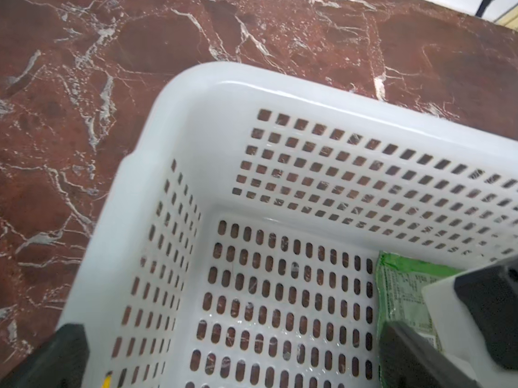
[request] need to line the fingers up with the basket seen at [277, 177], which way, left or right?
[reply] right
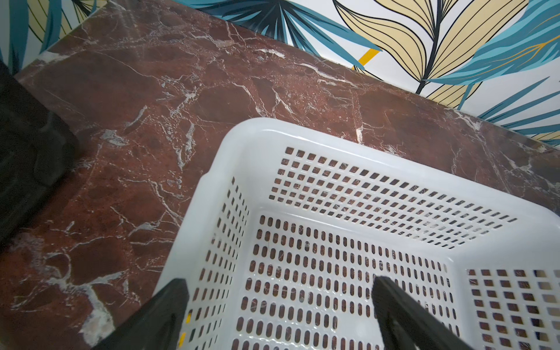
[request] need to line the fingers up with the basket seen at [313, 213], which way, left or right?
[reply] right
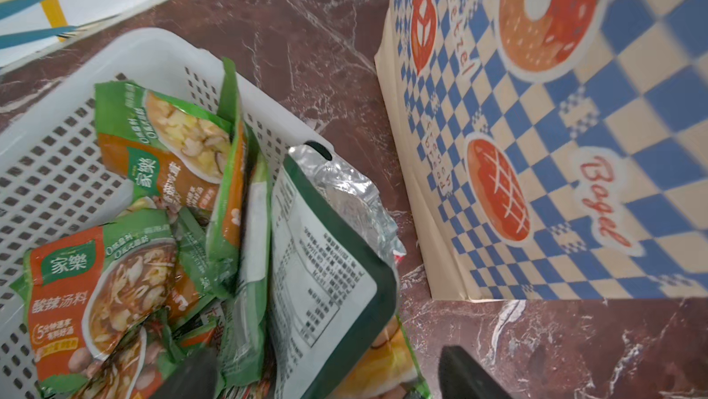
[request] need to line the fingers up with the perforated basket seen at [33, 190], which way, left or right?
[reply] left
